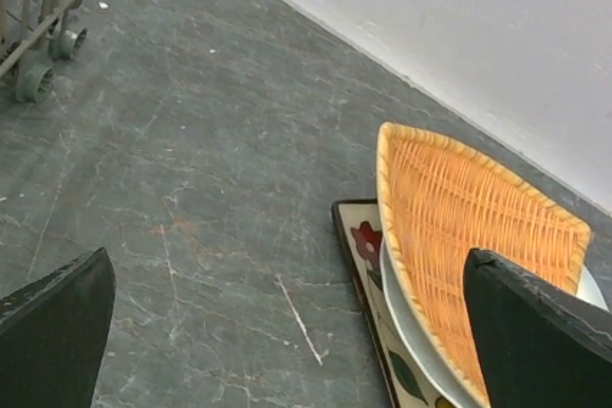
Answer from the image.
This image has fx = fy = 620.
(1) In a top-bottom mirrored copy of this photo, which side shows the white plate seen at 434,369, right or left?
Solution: Right
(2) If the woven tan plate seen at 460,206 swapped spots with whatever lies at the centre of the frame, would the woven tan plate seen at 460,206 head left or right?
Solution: Left
